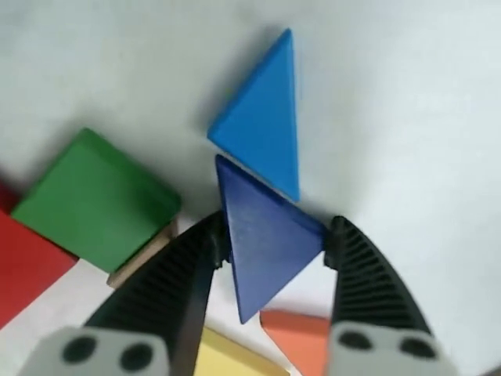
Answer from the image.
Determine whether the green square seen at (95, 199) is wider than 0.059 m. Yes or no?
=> No
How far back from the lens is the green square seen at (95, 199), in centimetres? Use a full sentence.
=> Seen from the camera, the green square seen at (95, 199) lies at a depth of 10.4 cm.
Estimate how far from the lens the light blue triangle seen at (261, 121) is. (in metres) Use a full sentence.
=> The light blue triangle seen at (261, 121) is at a depth of 0.097 m.
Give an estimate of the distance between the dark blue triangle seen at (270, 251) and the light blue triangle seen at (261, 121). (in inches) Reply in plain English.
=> Straight-line distance, the dark blue triangle seen at (270, 251) to the light blue triangle seen at (261, 121): 1.8 in.
